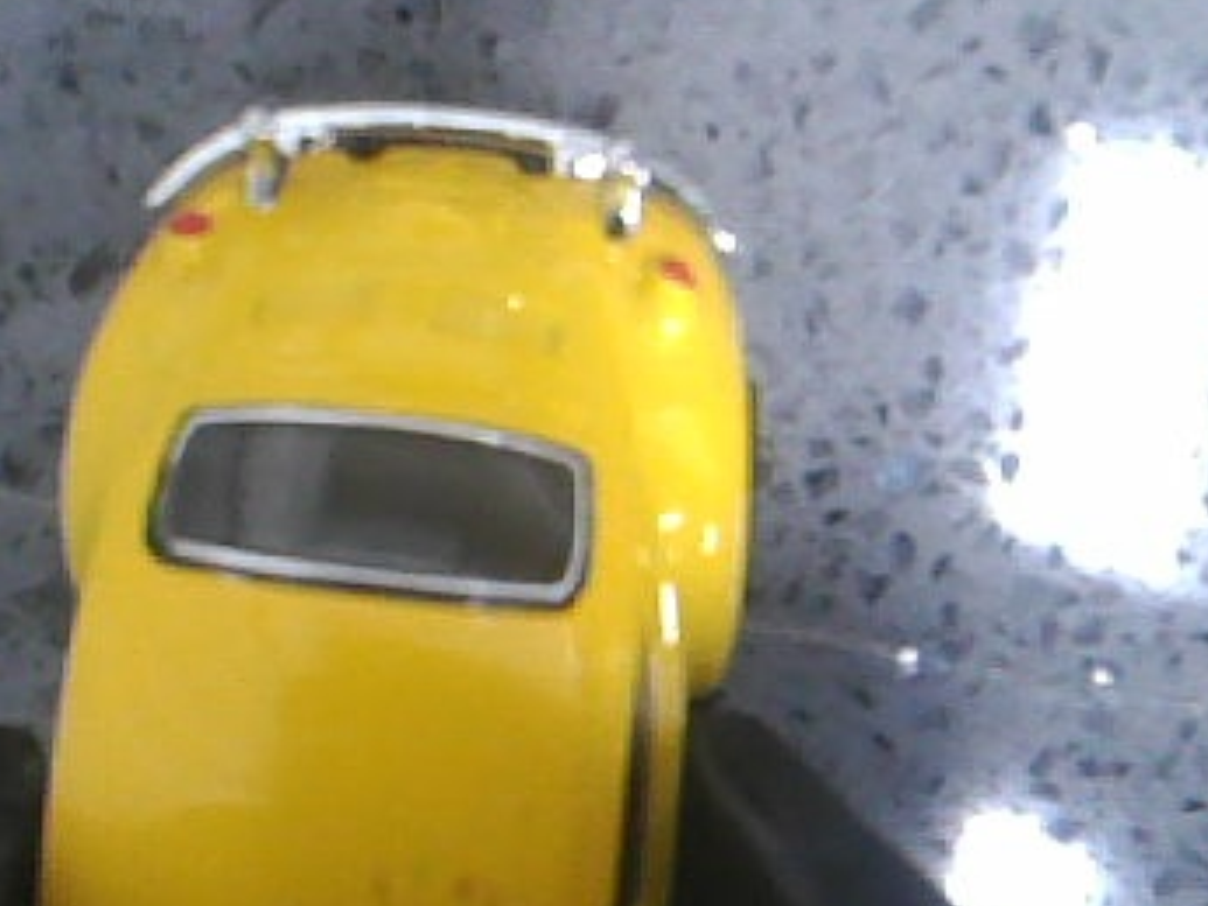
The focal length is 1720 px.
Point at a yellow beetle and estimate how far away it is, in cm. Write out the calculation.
Position in the image: (407, 494)
Endpoints: (61, 718), (676, 759)
Span in pixels = √((676 − 61)² + (759 − 718)²) = 616 px
Actual span ≈ 3.7 cm
Depth = focal length × actual span / span in pixels = 1720 × 3.7 / 616 = 10.3 cm
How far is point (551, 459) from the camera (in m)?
0.10
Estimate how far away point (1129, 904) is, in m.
0.13
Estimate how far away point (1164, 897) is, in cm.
12.7
